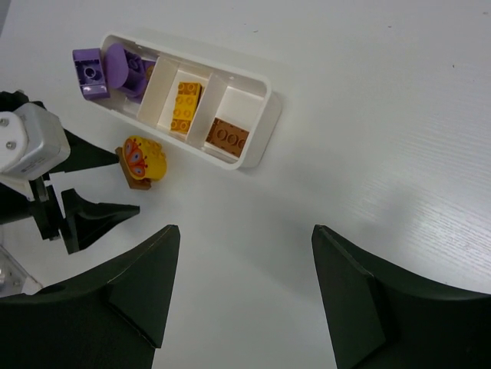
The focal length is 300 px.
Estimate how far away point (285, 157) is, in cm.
34.1
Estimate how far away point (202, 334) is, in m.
0.371
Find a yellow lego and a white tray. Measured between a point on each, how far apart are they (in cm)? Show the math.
Yellow lego: at (189, 90), depth ≈ 36.9 cm
White tray: at (238, 96), depth ≈ 36.7 cm
Difference across the image ≈ 6.0 cm
Depth difference = 36.9 − 36.7 = 0.2 cm
Distance = √(difference across the image² + depth difference²) = √(6.0² + 0.2²) = 6.0 cm
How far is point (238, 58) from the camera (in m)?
0.375
